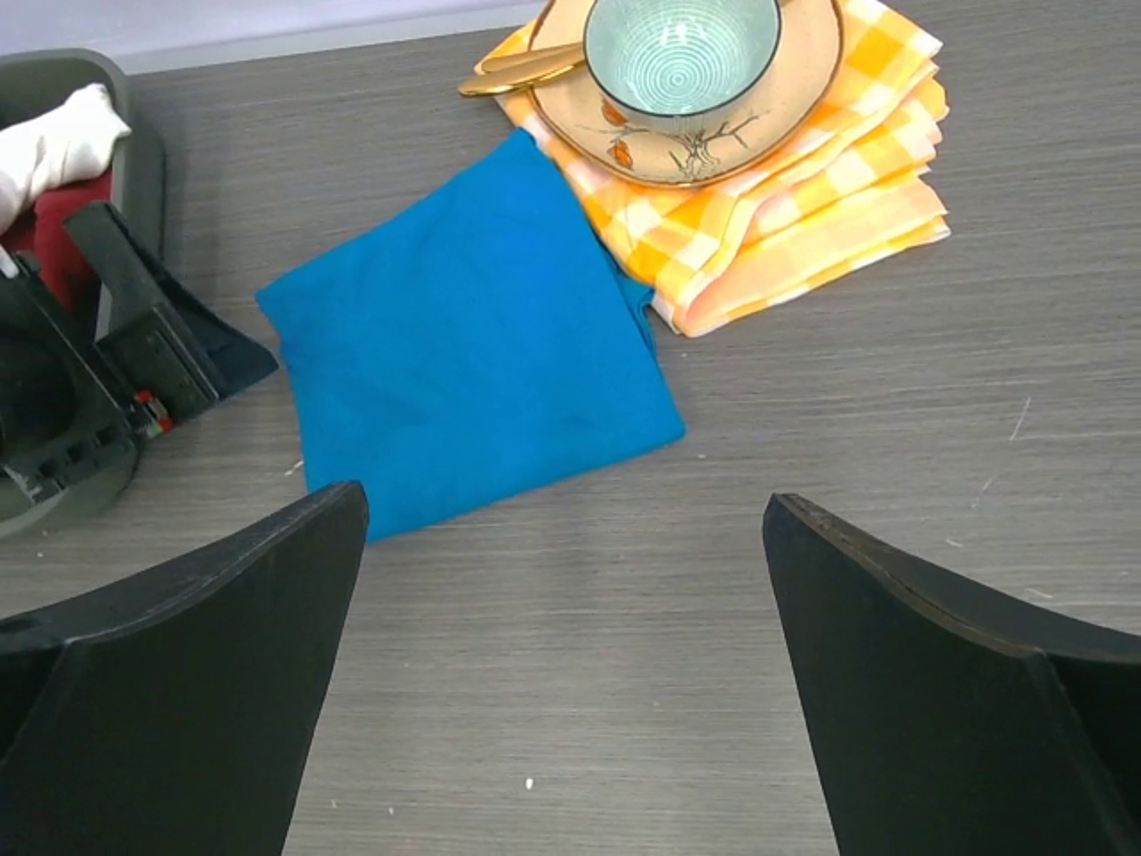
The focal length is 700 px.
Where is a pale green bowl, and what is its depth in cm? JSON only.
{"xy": [683, 45], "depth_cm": 41.2}
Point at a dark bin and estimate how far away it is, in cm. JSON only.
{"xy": [145, 125], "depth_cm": 49.4}
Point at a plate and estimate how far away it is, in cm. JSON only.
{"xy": [785, 100], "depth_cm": 42.5}
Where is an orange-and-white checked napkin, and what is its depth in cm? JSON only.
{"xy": [812, 189], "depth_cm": 41.9}
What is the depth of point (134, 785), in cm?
7.4
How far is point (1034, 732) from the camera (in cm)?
6.4
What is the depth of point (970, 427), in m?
0.39
